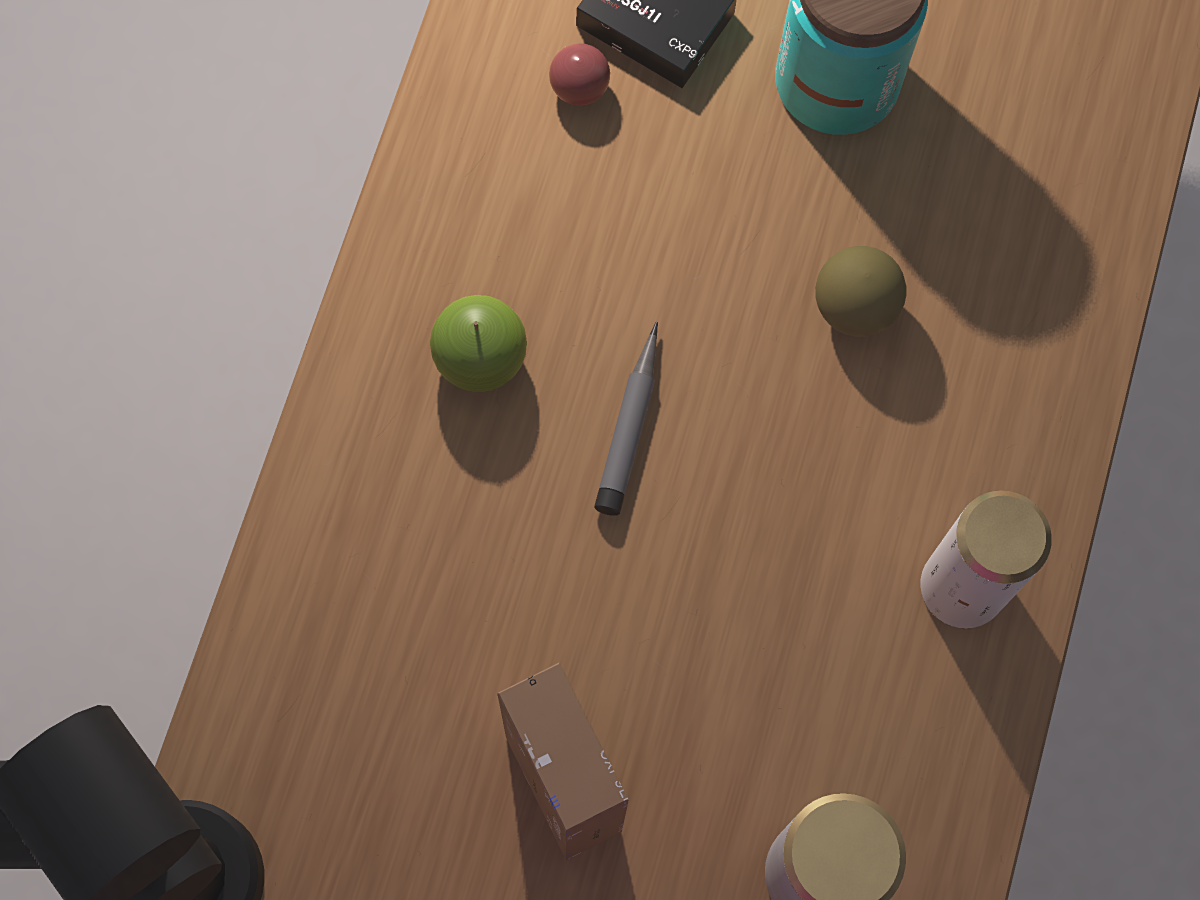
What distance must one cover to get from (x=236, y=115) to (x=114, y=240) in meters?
0.179

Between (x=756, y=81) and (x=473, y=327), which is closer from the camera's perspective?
(x=473, y=327)

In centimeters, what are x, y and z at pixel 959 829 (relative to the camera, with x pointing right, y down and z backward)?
(21.4, 22.6, -125.1)

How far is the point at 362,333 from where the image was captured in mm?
1334

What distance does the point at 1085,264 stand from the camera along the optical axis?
1.354 metres

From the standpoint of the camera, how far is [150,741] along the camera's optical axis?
1958mm

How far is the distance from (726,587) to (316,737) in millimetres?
265

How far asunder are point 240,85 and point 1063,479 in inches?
44.55

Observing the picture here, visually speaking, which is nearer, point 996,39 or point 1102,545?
point 996,39

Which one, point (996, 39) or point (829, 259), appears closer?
point (829, 259)

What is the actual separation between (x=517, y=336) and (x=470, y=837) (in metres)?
0.303

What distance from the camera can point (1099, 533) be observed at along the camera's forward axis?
202.7 cm

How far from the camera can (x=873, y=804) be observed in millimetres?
1136

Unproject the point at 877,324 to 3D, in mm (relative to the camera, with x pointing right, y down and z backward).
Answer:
(172, -78, -1300)

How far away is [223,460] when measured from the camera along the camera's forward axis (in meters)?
2.035

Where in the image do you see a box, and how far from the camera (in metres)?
[563, 761], 1.100 metres

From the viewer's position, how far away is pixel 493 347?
1277mm

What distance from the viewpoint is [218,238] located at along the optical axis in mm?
2100

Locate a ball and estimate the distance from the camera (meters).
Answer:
(860,291), 1.288 meters
